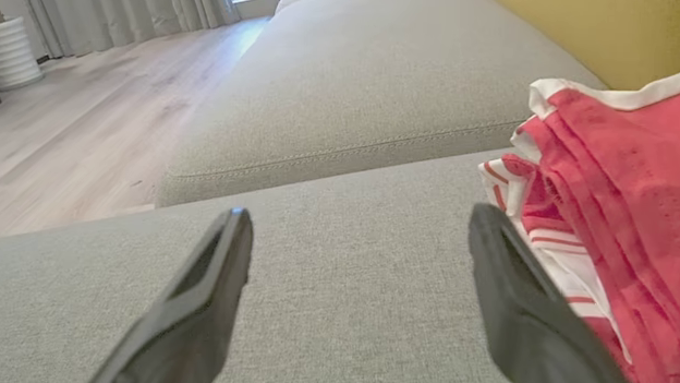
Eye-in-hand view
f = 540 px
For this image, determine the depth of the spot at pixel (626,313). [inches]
8.0 inches
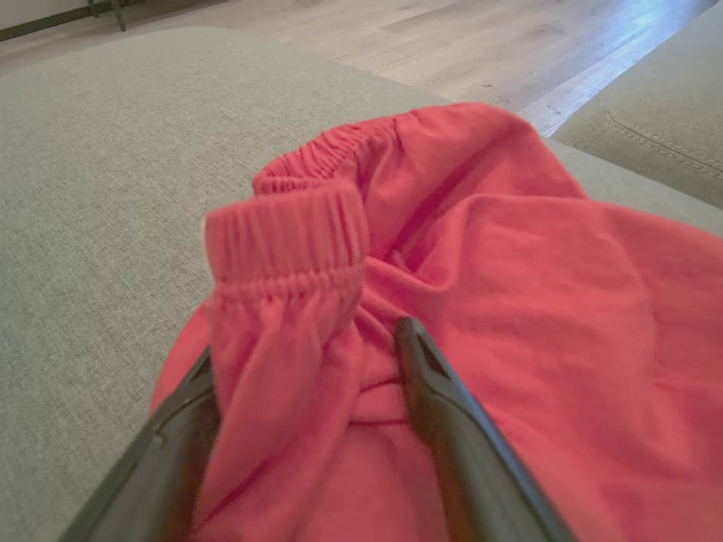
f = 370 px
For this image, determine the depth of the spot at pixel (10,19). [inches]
52.8 inches
